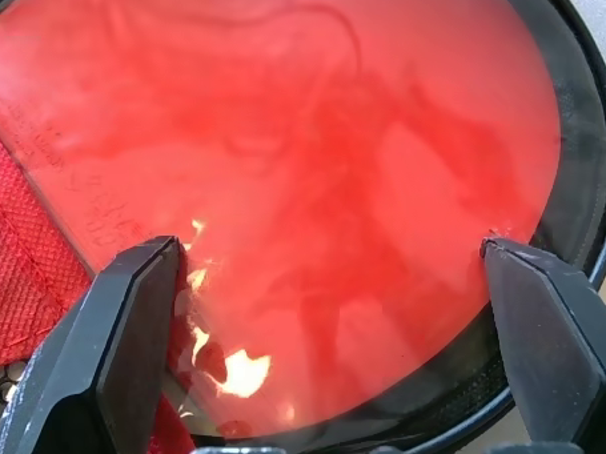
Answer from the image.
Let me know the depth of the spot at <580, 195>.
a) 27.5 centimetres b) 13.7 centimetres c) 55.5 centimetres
b) 13.7 centimetres
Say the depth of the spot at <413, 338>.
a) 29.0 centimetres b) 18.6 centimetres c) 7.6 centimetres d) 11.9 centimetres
d) 11.9 centimetres
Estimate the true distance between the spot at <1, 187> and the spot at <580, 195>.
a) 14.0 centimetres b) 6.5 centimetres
a) 14.0 centimetres
